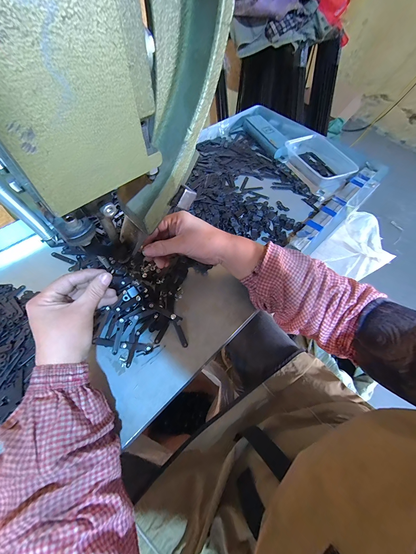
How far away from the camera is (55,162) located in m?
0.136

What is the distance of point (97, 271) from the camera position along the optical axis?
0.285m

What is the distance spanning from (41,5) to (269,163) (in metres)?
0.560

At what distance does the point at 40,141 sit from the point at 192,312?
29.1 cm

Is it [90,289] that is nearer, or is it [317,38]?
[90,289]

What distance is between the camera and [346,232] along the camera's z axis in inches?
39.97

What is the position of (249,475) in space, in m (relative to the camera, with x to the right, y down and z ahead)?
(0.071, 0.345, 0.397)

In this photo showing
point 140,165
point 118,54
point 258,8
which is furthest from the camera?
point 258,8

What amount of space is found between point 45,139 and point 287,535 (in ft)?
1.229

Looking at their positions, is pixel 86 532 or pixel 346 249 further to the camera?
pixel 346 249

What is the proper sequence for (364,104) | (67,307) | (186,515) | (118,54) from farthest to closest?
(364,104) > (186,515) > (67,307) > (118,54)

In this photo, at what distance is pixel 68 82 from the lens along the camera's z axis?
0.384ft

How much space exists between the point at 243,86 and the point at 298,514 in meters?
1.814

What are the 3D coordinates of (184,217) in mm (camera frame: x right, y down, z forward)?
(-34, -86, 330)

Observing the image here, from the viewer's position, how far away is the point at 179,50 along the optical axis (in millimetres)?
170

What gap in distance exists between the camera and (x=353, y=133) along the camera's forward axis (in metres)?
1.951

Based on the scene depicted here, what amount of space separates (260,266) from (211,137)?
45.6 cm

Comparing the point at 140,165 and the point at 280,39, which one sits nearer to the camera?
the point at 140,165

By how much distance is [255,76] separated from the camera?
1278mm

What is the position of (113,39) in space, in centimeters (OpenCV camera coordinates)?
(-4.9, -12.3, 11.9)

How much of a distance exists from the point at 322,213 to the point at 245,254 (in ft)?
0.812

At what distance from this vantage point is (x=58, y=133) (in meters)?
0.127

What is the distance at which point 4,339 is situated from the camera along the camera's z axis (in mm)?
322
